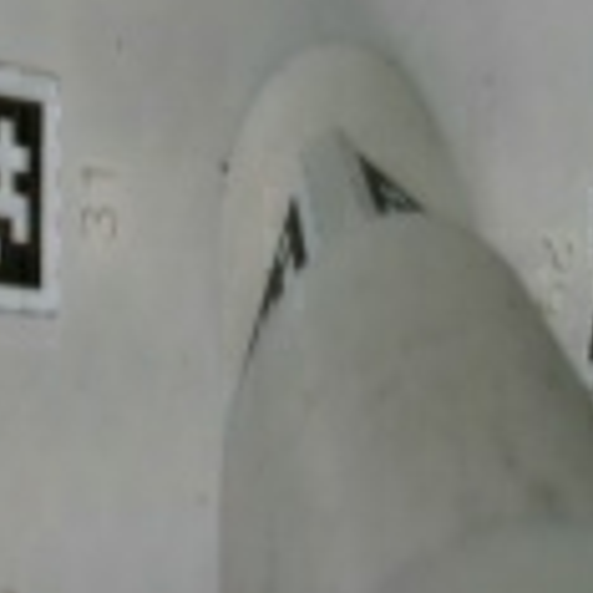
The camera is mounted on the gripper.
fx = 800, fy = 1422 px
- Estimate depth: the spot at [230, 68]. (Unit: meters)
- 0.138 meters
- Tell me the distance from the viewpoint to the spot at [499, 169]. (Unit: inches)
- 5.7 inches
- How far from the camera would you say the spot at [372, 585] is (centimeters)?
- 5.4 centimeters
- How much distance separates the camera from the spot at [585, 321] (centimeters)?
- 15.3 centimeters
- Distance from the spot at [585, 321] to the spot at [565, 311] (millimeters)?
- 4 millimeters
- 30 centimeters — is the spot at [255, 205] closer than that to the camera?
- yes
